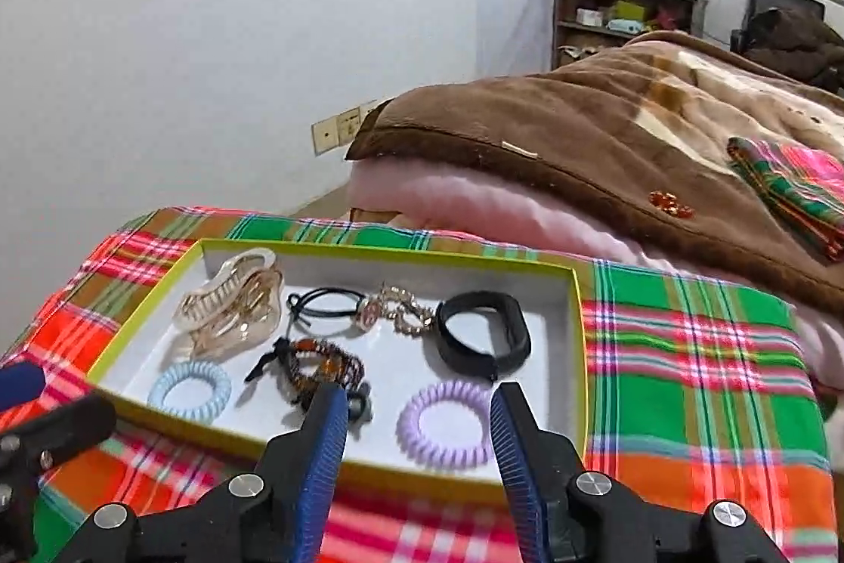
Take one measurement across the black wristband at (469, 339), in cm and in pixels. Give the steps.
Actual size ≈ 5.2 cm
Endpoints: (438, 349), (525, 324)
Size in the image = √((525 − 438)² + (349 − 324)²) = 91 px
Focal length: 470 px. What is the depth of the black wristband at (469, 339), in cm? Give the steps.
Depth = focal length × actual size / size in the image = 470 × 5.2 / 91 = 26.9 cm
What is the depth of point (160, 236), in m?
0.40
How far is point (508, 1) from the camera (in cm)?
163.7
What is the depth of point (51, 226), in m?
0.72
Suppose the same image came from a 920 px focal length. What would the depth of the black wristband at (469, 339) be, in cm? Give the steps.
Depth = focal length × actual size / size in the image = 920 × 5.2 / 91 = 52.6 cm
